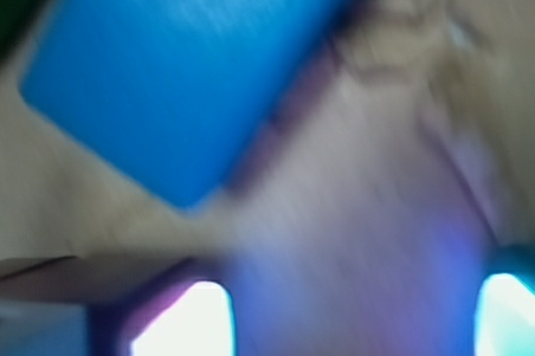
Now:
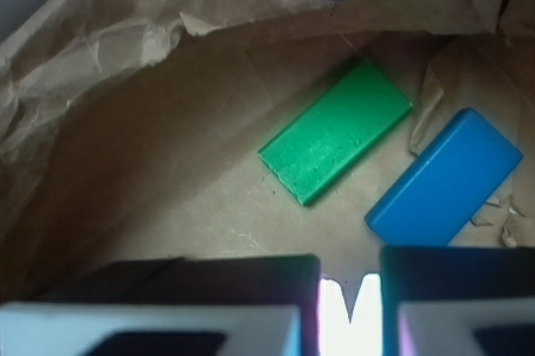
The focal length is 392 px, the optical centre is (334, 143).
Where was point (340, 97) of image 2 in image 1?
out of view
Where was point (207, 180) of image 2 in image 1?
out of view
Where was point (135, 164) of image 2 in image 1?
out of view
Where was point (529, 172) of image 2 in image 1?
out of view
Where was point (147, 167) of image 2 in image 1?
out of view
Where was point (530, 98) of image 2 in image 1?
out of view
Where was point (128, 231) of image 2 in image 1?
out of view
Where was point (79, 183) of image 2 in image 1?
out of view
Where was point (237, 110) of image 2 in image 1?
out of view
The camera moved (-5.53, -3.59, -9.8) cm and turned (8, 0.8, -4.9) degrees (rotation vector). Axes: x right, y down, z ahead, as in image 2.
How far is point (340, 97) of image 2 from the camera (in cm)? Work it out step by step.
Same point in image 1: out of view, so can't triangulate
Depth ≈ 16.0 cm
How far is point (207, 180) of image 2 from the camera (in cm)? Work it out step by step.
Same point in image 1: out of view, so can't triangulate
Depth ≈ 16.6 cm
